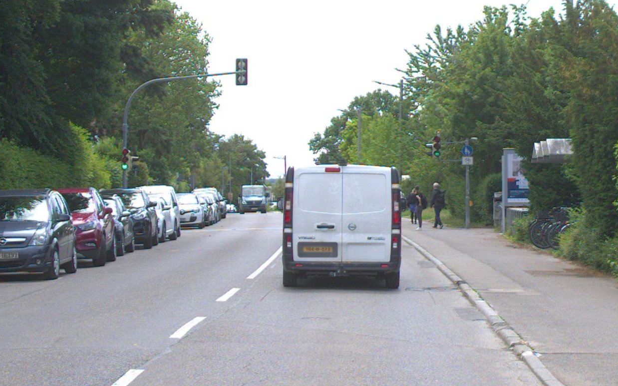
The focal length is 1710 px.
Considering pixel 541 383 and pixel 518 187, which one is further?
pixel 518 187

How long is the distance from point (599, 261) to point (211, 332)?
702 inches

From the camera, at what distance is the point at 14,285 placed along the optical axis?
28433 millimetres

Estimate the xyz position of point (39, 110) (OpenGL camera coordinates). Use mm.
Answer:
(-7937, 2420, -50676)

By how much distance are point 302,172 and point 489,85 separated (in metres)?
43.5

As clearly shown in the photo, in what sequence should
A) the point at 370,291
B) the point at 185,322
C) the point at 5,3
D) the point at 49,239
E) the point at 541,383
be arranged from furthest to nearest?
1. the point at 5,3
2. the point at 49,239
3. the point at 370,291
4. the point at 185,322
5. the point at 541,383

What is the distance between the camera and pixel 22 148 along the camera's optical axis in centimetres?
4764

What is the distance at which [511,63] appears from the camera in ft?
223

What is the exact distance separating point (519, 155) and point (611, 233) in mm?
27388

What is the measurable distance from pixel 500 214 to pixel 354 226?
43.5 meters

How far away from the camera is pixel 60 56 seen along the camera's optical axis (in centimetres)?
5425

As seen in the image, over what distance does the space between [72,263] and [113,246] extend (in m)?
5.18

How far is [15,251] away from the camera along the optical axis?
96.4 ft

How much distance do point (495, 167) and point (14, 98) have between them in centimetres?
2629

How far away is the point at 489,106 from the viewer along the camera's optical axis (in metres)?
68.6

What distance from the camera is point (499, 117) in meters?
68.5

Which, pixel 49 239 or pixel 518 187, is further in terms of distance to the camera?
pixel 518 187

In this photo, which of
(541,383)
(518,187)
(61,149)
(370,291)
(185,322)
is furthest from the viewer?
(518,187)

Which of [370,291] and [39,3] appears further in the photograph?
[39,3]

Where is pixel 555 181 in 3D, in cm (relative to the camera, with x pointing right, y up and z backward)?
(692, 33, -4783)

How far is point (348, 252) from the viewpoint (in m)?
25.5

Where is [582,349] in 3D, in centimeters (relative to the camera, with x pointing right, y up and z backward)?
(266, -151, -1657)

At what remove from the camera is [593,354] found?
52.4ft
